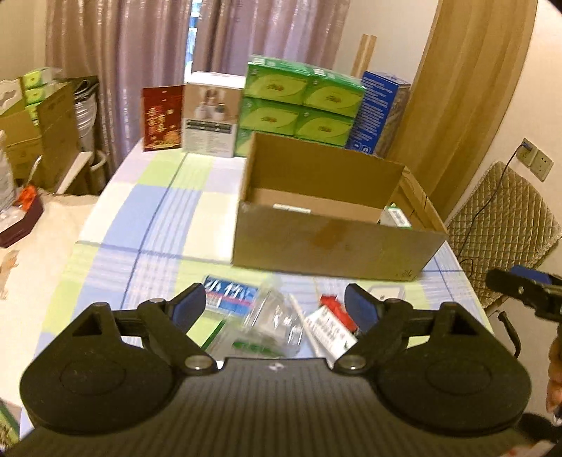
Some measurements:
So which is further, the point at <457, 124> or the point at <275, 34>?
Answer: The point at <275, 34>
Which is more close to camera, the point at <432, 98> or the point at <249, 198>?
Answer: The point at <249, 198>
Is the distance from the camera to the point at <402, 54> greater than the distance to the point at <298, 25>?
Answer: No
Report the depth value at the point at <160, 121>.
Answer: 53.5 cm
Next, the distance between the point at <298, 25> and the point at <432, 98>.
Answer: 87.5 cm
How far from the point at <249, 198> is the point at <402, 54>?
Answer: 71.2 cm
